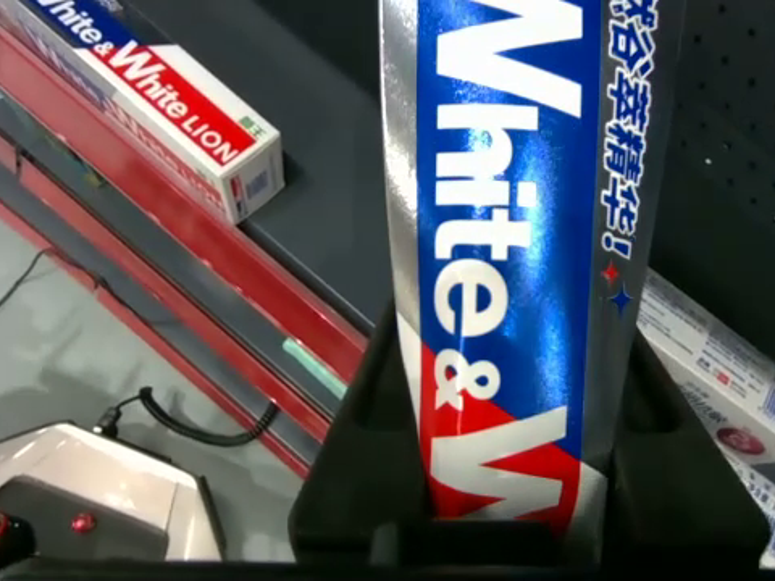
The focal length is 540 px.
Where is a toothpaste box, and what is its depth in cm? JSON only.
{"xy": [188, 121], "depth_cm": 28.0}
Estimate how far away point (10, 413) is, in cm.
102.7
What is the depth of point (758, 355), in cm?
31.5
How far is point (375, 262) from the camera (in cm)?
32.8
